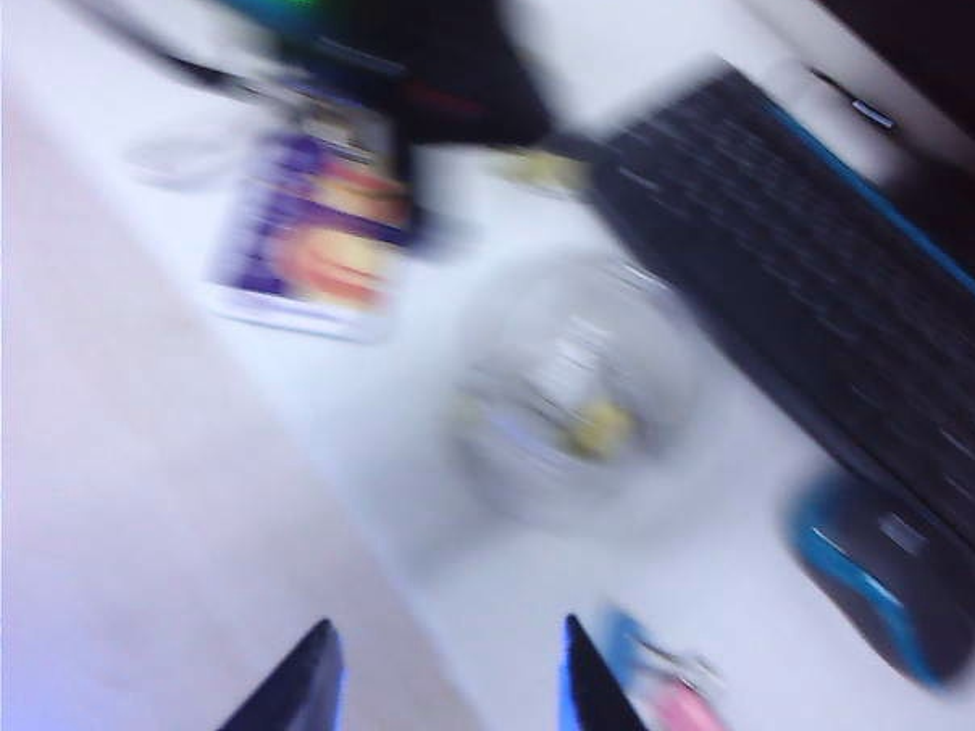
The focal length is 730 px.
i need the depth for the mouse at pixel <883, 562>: 298 mm from the camera.
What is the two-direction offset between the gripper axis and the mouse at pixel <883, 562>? It's 150 mm right and 150 mm down in the gripper's frame.
